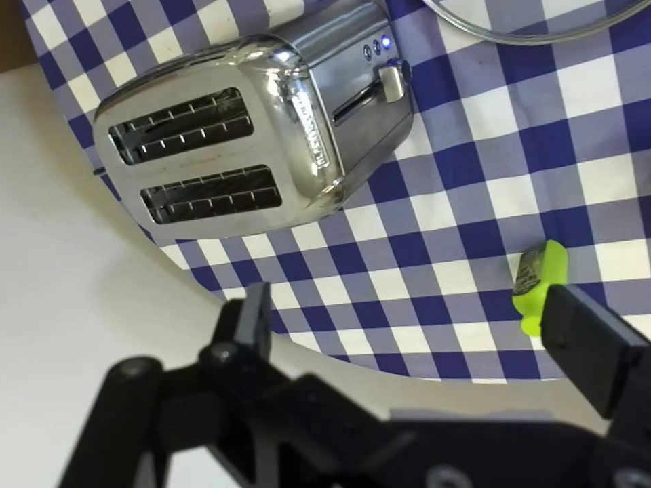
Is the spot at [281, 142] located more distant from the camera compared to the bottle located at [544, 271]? No.
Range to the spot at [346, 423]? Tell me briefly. Its depth is about 0.087m.
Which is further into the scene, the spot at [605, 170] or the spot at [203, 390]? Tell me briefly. Looks like the spot at [605, 170].
